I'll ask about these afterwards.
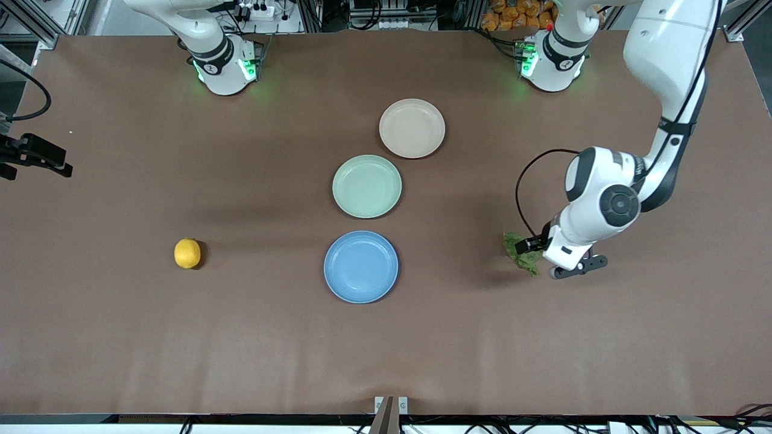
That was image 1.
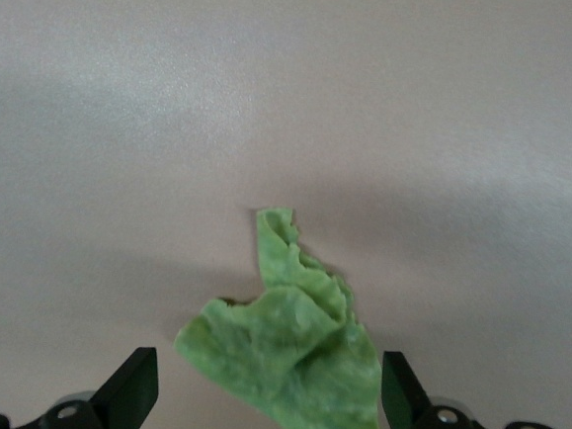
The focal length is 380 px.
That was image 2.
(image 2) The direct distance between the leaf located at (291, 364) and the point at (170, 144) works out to 5 inches.
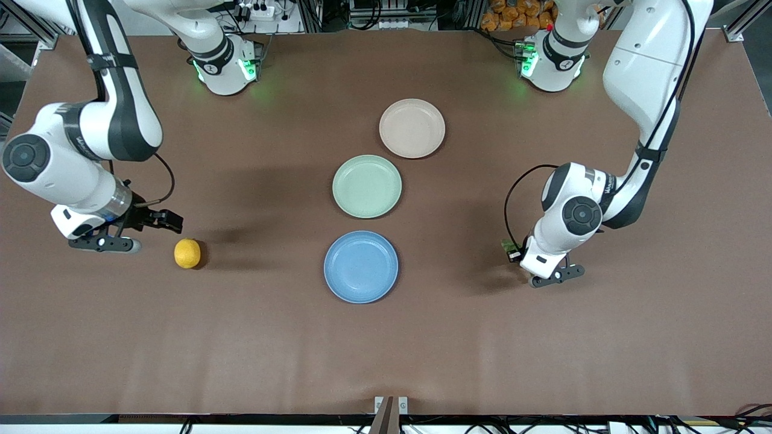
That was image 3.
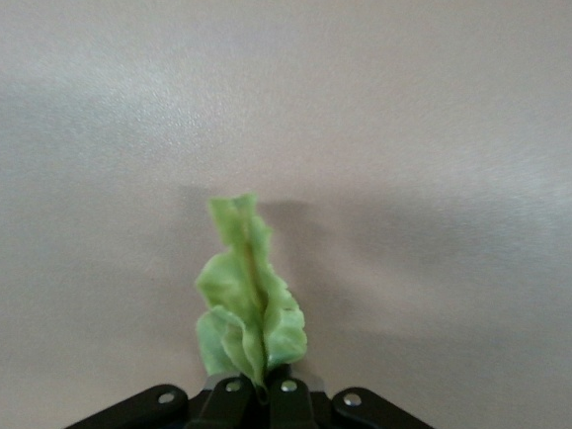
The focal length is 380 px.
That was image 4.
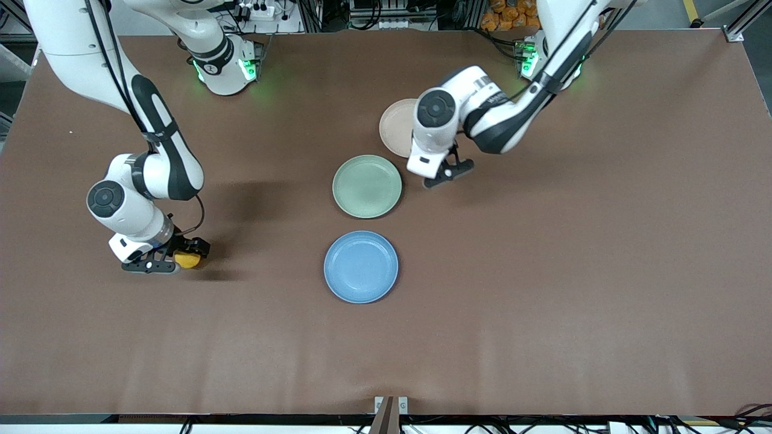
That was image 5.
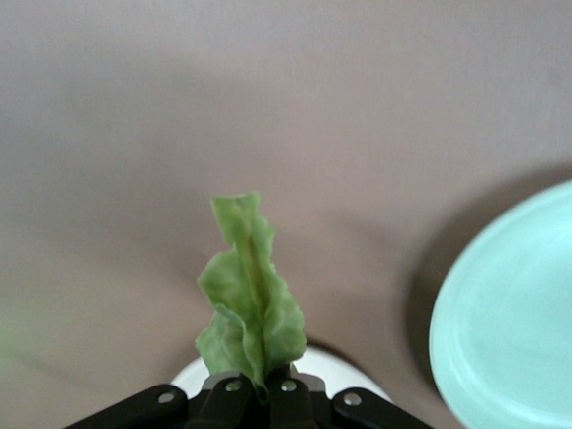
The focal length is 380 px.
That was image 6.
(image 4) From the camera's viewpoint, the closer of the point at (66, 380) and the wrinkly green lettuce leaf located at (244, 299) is the wrinkly green lettuce leaf located at (244, 299).
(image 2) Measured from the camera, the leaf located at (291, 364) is 7 inches away.
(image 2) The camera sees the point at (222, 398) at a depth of 8 inches.
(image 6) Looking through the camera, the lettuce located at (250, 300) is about 5 inches away.
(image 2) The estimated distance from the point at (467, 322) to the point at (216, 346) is 5 inches.
